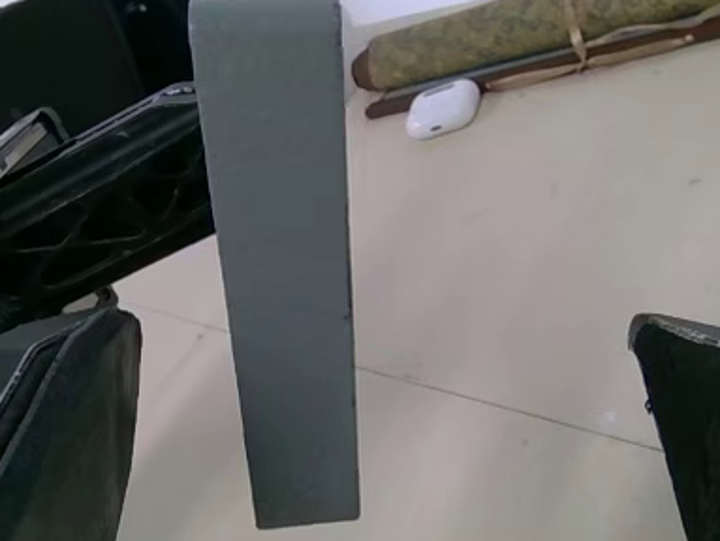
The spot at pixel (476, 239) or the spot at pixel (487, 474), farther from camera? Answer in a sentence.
Between the spot at pixel (487, 474) and the spot at pixel (476, 239), the one that lies farther from the camera is the spot at pixel (476, 239).
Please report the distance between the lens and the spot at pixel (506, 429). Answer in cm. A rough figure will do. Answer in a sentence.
As far as I can tell, the spot at pixel (506, 429) is 30 cm from the camera.
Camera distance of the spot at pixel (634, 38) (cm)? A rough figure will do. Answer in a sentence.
The camera is separated from the spot at pixel (634, 38) by 45 cm.
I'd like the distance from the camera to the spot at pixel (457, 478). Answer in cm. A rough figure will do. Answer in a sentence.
The range from the camera to the spot at pixel (457, 478) is 29 cm.
